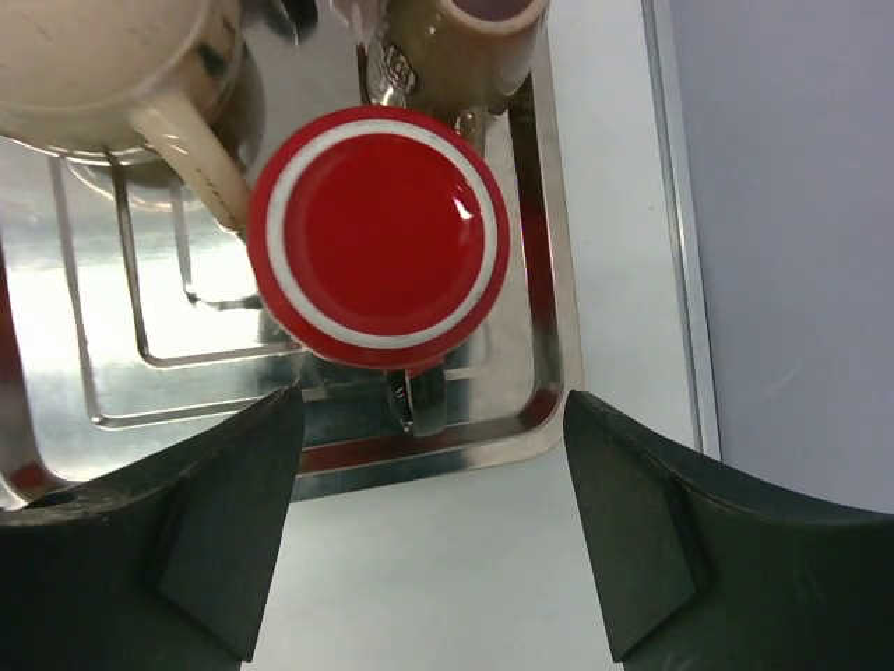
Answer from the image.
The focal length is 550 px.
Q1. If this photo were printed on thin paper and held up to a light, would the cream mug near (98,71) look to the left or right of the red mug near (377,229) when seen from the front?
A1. left

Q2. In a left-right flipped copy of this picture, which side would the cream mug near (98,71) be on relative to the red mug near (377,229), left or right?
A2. right

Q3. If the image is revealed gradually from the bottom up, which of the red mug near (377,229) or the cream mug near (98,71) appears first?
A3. the red mug

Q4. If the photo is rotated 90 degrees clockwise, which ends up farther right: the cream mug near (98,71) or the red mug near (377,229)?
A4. the cream mug

